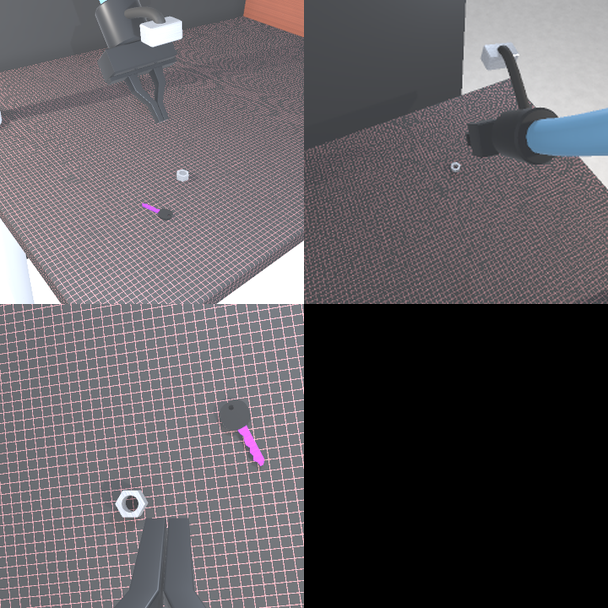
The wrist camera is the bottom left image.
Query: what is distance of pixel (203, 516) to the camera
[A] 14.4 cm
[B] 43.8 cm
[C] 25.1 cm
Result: C
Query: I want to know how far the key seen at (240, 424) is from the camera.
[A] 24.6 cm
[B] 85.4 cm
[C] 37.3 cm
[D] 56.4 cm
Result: A
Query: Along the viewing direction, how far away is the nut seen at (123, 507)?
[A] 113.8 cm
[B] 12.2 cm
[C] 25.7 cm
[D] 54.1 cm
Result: C
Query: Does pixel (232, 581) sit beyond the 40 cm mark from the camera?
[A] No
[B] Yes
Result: A
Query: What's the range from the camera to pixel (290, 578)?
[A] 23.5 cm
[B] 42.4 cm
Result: A
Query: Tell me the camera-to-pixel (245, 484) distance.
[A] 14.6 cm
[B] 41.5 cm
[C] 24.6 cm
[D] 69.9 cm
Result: C
